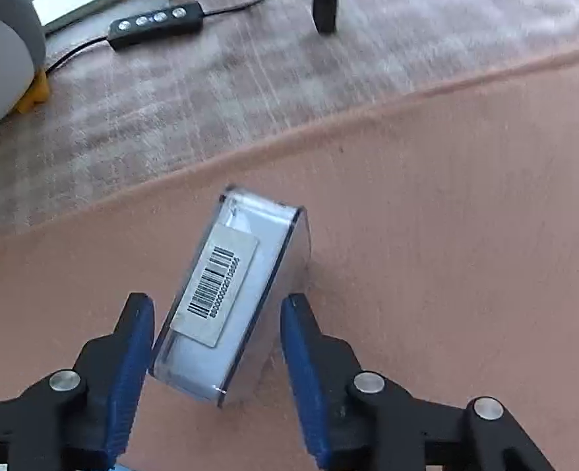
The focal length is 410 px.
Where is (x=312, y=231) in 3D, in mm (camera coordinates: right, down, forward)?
(11, -2, 192)

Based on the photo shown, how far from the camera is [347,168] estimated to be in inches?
7.86

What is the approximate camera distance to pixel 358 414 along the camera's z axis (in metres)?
0.08

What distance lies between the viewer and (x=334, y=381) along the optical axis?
0.09 meters

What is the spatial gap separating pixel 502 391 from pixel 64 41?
366 millimetres

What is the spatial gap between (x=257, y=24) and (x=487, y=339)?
0.22 m

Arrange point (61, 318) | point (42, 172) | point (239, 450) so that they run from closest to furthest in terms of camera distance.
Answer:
point (239, 450) → point (61, 318) → point (42, 172)

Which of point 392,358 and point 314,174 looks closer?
point 392,358

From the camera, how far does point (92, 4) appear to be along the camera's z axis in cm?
25.5

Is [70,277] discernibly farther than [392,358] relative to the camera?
Yes

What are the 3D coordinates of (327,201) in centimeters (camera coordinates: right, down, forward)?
(1.8, -1.6, 19.6)

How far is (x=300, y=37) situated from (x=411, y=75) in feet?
0.24

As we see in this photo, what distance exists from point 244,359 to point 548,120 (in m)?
0.21

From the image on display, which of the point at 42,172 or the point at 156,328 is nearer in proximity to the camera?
the point at 156,328

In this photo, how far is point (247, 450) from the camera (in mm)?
164

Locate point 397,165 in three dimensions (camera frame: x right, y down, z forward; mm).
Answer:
(55, -34, 197)

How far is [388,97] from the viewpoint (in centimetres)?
21.0

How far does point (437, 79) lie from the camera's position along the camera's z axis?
0.21 metres

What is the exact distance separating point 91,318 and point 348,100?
178 millimetres

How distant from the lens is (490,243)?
18.1 cm

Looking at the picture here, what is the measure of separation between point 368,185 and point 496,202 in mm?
68

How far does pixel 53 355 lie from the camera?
7.24 inches

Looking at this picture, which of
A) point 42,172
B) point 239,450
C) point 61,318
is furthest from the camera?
point 42,172
